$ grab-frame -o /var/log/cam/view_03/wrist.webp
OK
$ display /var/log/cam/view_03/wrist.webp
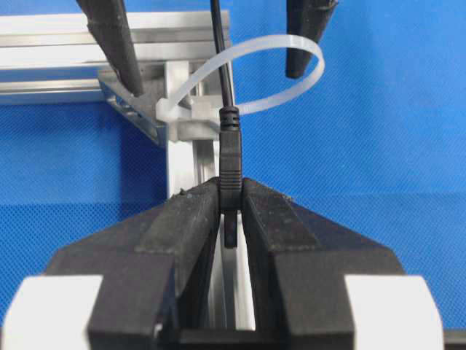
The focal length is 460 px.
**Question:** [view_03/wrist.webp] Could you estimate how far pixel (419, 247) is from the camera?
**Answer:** About 20.2 cm.

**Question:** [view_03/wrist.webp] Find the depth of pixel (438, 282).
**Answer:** 19.6 cm from the camera.

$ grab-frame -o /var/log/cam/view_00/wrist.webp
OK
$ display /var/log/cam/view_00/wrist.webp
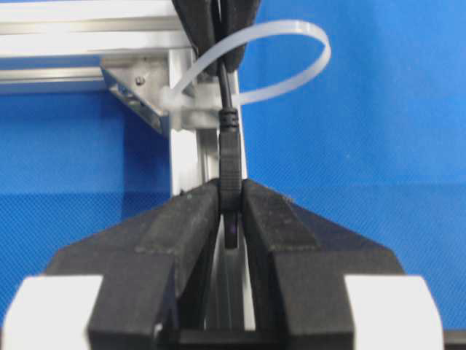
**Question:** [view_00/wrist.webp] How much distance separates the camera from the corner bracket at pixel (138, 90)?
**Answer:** Roughly 19.6 cm.

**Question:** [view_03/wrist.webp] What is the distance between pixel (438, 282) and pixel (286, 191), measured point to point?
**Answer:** Approximately 7.5 cm.

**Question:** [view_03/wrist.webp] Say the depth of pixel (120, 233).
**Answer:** Looks like 8.9 cm.

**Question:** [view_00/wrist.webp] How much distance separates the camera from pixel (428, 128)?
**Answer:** The camera is 22.4 cm from pixel (428, 128).

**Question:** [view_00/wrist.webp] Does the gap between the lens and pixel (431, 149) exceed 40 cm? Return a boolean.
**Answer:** False

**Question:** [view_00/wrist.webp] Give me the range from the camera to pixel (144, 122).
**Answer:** Close to 21.6 cm.

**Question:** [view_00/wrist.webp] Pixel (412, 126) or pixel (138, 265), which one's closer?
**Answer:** The nearer one is pixel (138, 265).

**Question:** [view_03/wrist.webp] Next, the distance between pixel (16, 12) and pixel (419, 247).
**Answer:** It comes to 23.3 cm.

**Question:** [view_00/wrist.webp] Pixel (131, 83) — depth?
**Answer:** Depth: 19.8 cm.

